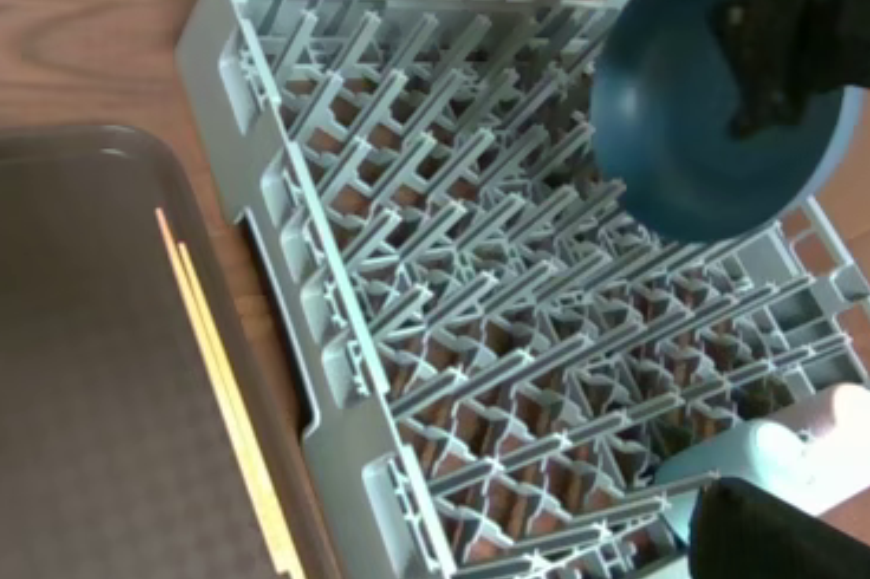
From the camera's view, to reach the brown tray at x=22, y=391, which way must the blue bowl at x=715, y=185 travel horizontally?
1. right
2. left
2. left
Using the brown tray at x=22, y=391 as the origin, is the blue bowl at x=715, y=185 up or down along the image's vertical axis?
1. down
2. up
2. up
